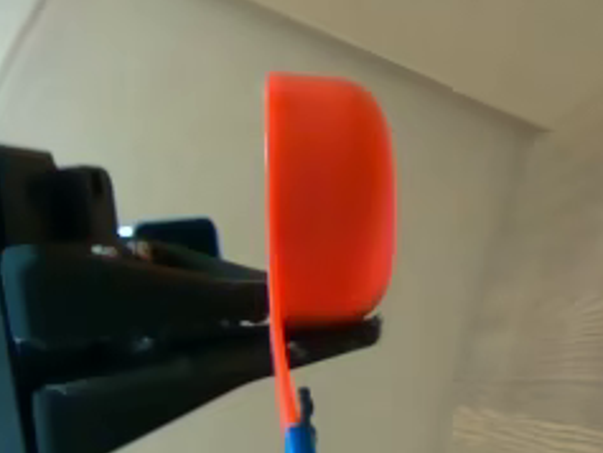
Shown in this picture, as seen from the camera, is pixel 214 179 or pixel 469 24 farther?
pixel 214 179

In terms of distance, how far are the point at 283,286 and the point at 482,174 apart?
91.3 centimetres

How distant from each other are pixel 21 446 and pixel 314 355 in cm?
6.4

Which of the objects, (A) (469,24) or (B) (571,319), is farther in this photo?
(A) (469,24)

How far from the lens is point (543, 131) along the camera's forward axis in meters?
1.04

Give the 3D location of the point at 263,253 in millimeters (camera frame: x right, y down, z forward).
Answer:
(-42, 33, 1027)

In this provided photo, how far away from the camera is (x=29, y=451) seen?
0.603 ft

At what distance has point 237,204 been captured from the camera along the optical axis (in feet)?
3.39

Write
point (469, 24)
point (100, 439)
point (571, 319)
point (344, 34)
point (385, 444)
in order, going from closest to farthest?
point (100, 439) → point (571, 319) → point (469, 24) → point (344, 34) → point (385, 444)

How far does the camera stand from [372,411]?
1.03 m

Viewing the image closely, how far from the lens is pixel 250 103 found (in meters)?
1.05

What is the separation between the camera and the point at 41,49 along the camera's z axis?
3.464 feet

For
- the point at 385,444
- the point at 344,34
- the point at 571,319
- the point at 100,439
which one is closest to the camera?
the point at 100,439

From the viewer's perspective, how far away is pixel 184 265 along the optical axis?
229mm

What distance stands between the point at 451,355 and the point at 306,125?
0.90 meters

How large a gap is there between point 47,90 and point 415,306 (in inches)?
20.17

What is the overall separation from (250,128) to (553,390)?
0.51 m

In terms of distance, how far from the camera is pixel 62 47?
3.466ft

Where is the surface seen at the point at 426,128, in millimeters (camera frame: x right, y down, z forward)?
(162, -125, 1057)

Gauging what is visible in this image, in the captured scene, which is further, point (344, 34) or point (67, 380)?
point (344, 34)

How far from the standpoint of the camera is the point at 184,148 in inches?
40.88

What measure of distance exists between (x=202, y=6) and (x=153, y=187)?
0.23 meters

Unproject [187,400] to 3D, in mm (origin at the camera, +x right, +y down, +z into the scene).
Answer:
(-25, 39, 190)
